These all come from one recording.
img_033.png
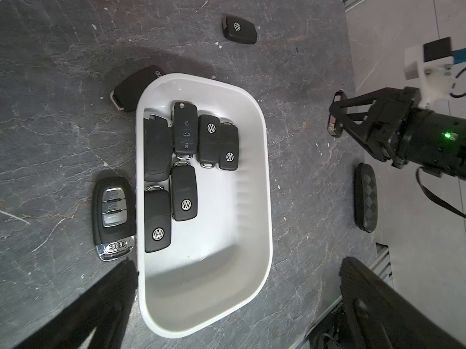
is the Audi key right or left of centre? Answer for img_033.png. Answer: left
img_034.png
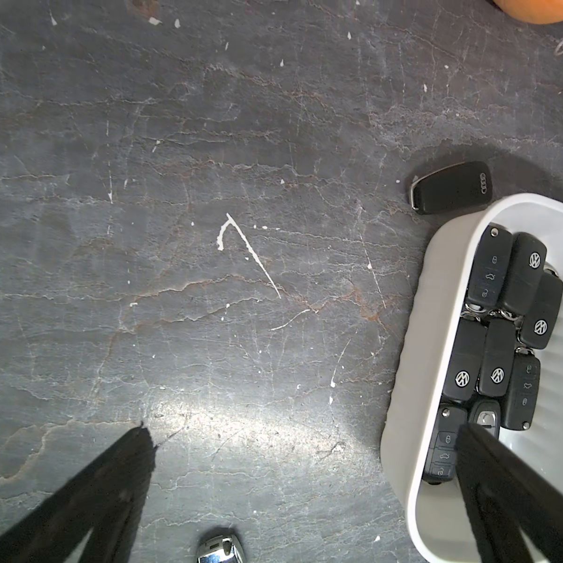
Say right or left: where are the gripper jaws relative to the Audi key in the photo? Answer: left
